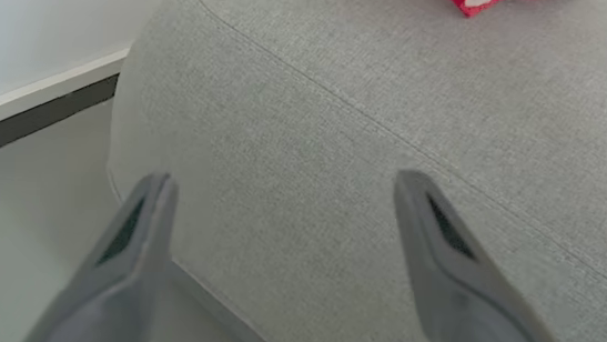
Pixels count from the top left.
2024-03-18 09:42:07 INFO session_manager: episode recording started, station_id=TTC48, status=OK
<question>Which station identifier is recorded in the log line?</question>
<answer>The recorded station identifier is TTC48.</answer>
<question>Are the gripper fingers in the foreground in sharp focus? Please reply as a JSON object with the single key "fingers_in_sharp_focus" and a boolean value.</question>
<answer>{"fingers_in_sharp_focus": false}</answer>
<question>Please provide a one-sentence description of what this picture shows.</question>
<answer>The picture shows a close view of a large fabric-covered piece of furniture, resembling a seat, beside a wall, with two gripper fingers in the foreground and part of a patterned item at the top edge.</answer>
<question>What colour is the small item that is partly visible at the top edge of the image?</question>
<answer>The visible part of the item is red and white.</answer>
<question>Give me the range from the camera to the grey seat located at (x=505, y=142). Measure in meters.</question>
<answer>0.341 m</answer>
